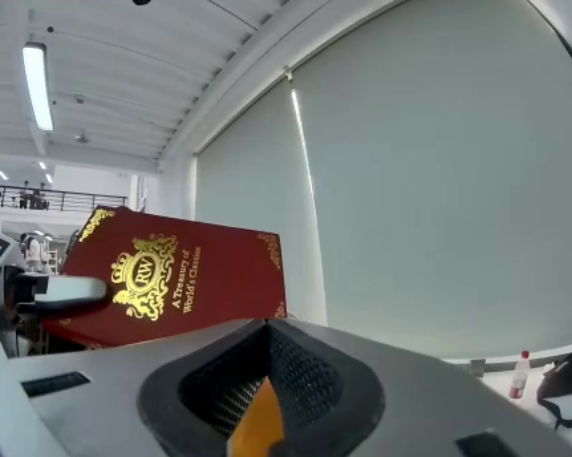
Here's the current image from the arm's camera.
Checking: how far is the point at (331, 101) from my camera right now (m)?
1.18 m
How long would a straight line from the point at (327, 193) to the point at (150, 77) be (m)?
2.10 m
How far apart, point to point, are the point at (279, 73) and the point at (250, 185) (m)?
1.02 m
